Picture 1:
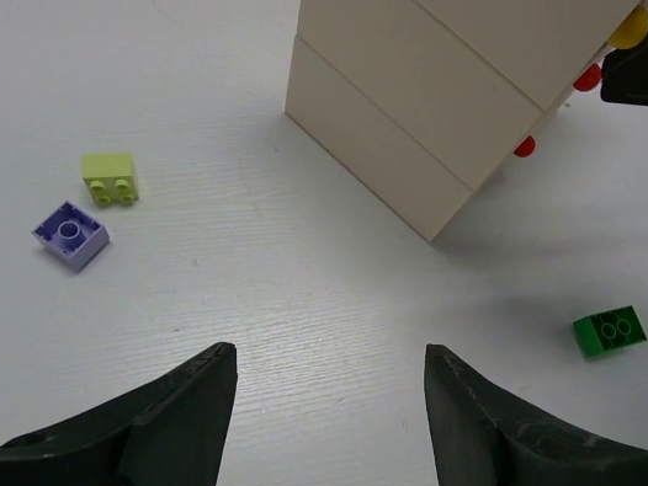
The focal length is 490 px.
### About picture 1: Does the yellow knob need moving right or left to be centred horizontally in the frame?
left

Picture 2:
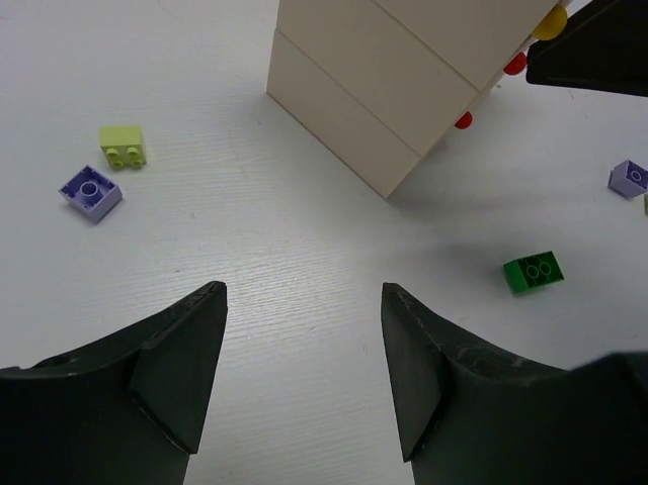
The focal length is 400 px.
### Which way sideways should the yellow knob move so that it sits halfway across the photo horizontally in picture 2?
left

